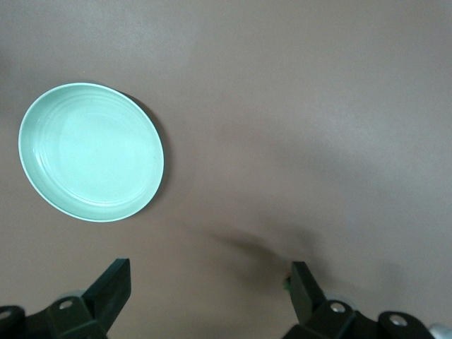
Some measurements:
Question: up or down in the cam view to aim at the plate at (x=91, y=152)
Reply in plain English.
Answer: Up, as the camera sees it.

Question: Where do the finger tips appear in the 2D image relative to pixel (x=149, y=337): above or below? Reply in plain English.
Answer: The finger tips appear above pixel (x=149, y=337) in the 2D image.

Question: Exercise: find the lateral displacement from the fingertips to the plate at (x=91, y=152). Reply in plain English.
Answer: Approximately 0.190 m left.

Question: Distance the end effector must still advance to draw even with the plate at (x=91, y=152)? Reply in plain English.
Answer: 0.241 m.

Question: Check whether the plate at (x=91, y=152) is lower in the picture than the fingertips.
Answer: No.

